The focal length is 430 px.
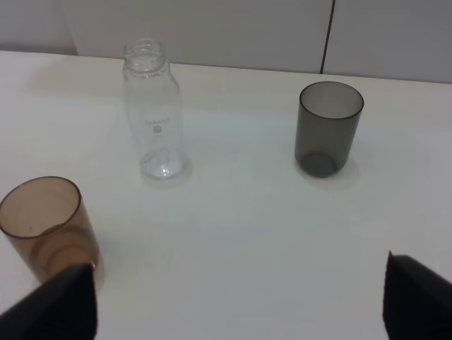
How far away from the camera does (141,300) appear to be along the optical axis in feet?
1.367

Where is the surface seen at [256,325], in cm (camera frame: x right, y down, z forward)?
(2.6, 14.3, 40.0)

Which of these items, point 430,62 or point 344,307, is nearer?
point 344,307

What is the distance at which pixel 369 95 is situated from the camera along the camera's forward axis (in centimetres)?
65.4

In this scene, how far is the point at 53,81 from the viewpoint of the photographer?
2.180 ft

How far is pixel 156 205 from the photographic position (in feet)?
1.633

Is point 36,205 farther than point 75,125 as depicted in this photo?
No

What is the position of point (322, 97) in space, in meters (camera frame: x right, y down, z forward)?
(0.118, -0.090, 0.533)

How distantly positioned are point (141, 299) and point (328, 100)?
319mm

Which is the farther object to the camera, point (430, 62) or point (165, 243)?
point (430, 62)

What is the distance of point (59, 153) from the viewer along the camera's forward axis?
0.555 meters

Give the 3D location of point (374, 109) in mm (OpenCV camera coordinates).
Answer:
(213, -89, 628)

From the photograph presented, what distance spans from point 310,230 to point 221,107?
0.241m

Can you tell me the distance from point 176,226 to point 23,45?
46.1 cm

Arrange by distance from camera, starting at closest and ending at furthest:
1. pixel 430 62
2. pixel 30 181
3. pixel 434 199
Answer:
1. pixel 30 181
2. pixel 434 199
3. pixel 430 62

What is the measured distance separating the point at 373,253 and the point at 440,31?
0.366 m

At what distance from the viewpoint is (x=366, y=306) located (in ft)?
1.359

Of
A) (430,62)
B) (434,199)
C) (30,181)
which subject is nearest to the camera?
(30,181)

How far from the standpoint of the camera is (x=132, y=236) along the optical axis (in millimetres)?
469

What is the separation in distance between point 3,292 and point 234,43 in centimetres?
47.0

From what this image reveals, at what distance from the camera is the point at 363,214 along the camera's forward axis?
0.491 metres

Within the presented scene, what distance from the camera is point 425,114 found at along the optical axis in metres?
0.621

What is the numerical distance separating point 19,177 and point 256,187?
0.287 metres
